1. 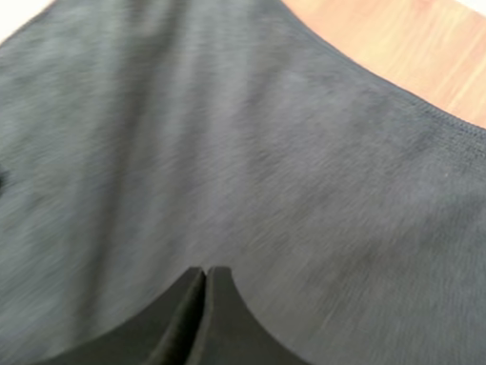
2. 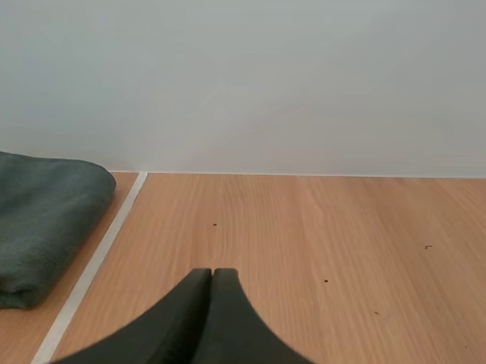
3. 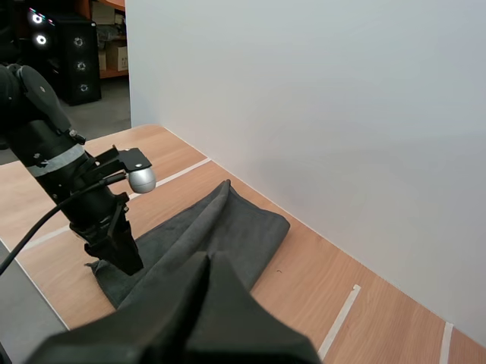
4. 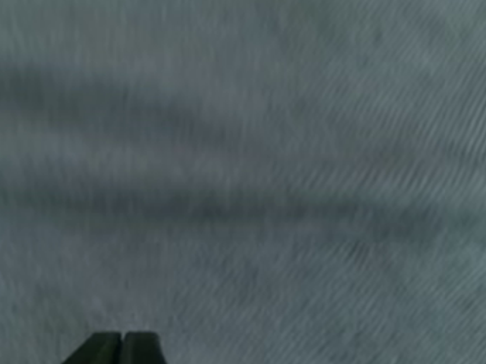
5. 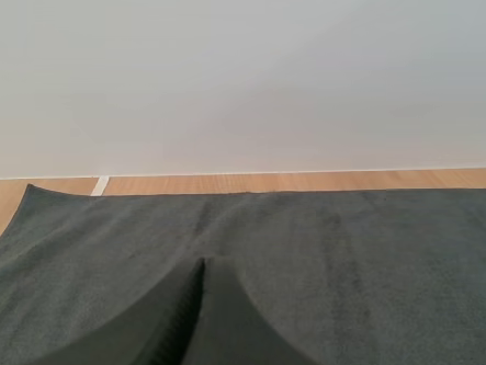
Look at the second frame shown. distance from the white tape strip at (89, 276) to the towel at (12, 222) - 3.7 in
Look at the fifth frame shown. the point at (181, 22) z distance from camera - 16.3 in
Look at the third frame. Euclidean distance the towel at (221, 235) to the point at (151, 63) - 19.4 in
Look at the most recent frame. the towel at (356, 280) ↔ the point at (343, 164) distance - 7.6 in
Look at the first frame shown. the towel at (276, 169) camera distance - 8.2 in
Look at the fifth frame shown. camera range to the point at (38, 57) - 16.9 in
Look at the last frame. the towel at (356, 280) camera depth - 13.1 in
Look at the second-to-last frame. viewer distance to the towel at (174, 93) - 6.6 in
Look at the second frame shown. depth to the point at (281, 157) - 19.0 in
